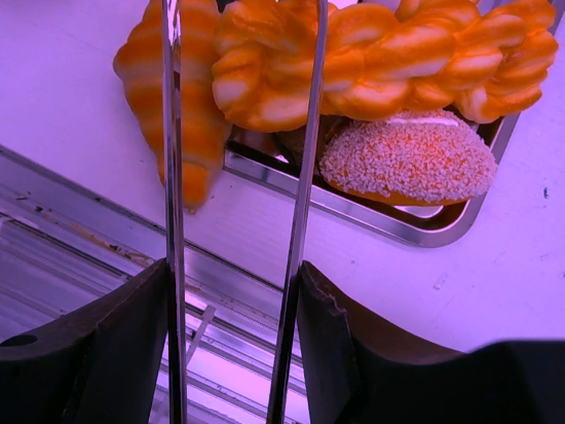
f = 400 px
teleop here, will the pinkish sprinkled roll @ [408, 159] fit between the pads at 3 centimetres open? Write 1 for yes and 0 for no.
0

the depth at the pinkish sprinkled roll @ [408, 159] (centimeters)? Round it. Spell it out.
Twenty-four centimetres

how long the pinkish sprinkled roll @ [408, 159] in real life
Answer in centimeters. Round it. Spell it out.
Eleven centimetres

